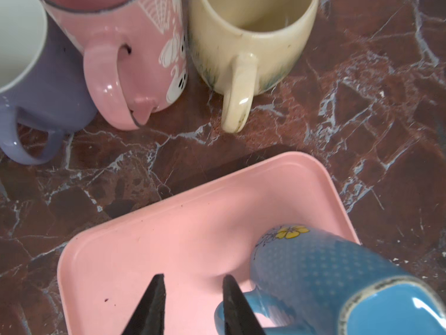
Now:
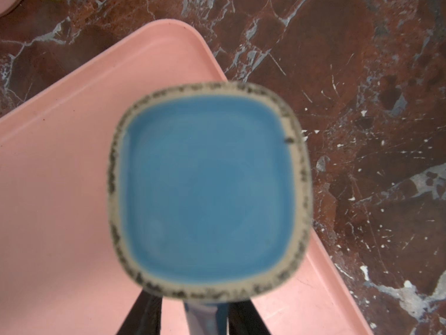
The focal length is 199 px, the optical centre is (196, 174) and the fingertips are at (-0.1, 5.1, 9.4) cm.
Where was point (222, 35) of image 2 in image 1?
[335, 165]
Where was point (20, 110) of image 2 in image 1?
[169, 200]
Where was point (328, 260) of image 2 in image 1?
out of view
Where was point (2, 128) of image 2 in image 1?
[148, 209]
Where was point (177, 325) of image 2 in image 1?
out of view
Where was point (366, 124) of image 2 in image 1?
out of view
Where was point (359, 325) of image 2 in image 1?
out of view
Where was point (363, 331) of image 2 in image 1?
out of view
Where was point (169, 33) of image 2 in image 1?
[301, 162]
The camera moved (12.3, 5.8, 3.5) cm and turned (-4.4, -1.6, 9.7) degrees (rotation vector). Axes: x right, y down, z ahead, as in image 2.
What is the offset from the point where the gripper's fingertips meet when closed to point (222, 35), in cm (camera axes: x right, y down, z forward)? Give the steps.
Same point in image 1: (335, 165)
Lens distortion: small
Without the rotation = (335, 165) rotated by (4.4, 1.6, -9.7) degrees = (340, 125)
Shift in x = 340 − 222 = 118 px
Pixels from centre = 340 − 196 = 144 px
Depth = (focal length × move right − pixels from centre × move ahead) ÷ shift = (199 × 12.3 − 144 × 3.5) ÷ 118 = (2447.7 − 504) ÷ 118 = 1943.7 ÷ 118 = 16.5 cm
Right of the camera ≈ 2.1 cm
Down from the camera ≈ -10.8 cm
Offset = (right, down, depth) − fingertips = (2.1, -10.8, 16.5) − (-0.1, 5.1, 9.4) = (2.2, -15.9, 7.1) cm
Would the fingertips close on that exact spot? no
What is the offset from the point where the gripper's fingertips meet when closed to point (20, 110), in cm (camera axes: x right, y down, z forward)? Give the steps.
Same point in image 1: (169, 200)
Lens distortion: small
Without the rotation = (169, 200) rotated by (4.4, 1.6, -9.7) degrees = (178, 188)
Shift in x = 178 − 20 = 158 px
Pixels from centre = 178 − 196 = -18 px
Depth = (focal length × move right − pixels from centre × move ahead) ÷ shift = (199 × 12.3 − (-18) × 3.5) ÷ 158 = (2447.7 − (-63)) ÷ 158 = 2510.7 ÷ 158 = 15.9 cm
Right of the camera ≈ -14.1 cm
Down from the camera ≈ -4.8 cm
Offset = (right, down, depth) − fingertips = (-14.1, -4.8, 15.9) − (-0.1, 5.1, 9.4) = (-14.0, -9.9, 6.5) cm
Would the fingertips close on that exact spot? no
